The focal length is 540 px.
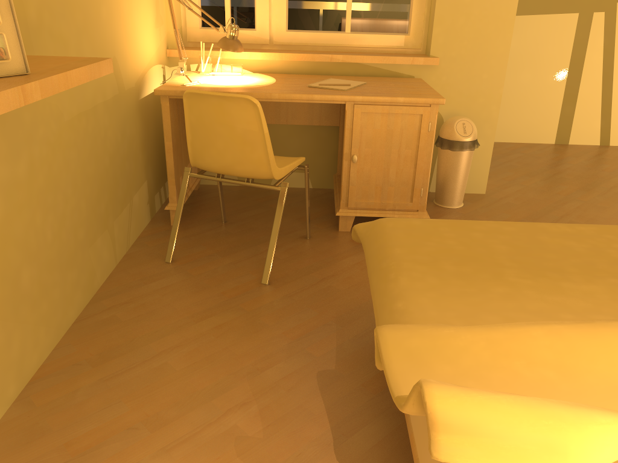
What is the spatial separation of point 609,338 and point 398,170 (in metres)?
1.64

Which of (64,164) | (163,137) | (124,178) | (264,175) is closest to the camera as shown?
(64,164)

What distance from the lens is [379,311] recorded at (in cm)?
145

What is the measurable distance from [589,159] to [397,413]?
11.6 feet

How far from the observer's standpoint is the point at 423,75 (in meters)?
3.19

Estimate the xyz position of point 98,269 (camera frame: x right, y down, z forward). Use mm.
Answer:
(-880, 160, 2232)

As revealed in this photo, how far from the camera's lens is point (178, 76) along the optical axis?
2946 mm

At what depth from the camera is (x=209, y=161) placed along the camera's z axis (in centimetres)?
236

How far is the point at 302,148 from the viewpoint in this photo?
11.1 ft

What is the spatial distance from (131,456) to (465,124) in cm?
244

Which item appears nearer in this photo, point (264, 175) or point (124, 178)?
point (264, 175)

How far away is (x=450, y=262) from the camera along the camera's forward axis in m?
1.62

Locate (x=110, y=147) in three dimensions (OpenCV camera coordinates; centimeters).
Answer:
(-86, -37, 232)

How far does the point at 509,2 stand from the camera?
3.01 meters

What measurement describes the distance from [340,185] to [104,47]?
1.48 m

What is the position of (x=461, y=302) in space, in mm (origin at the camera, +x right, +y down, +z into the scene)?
(402, 187, 1411)

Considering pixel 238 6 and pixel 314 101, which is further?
pixel 238 6

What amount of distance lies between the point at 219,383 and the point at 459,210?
1.98m

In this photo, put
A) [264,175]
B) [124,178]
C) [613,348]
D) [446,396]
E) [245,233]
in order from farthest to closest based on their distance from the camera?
[245,233]
[124,178]
[264,175]
[613,348]
[446,396]

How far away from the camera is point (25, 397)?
1643mm

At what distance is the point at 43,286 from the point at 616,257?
1.86 meters

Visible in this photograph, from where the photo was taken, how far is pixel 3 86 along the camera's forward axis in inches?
41.3
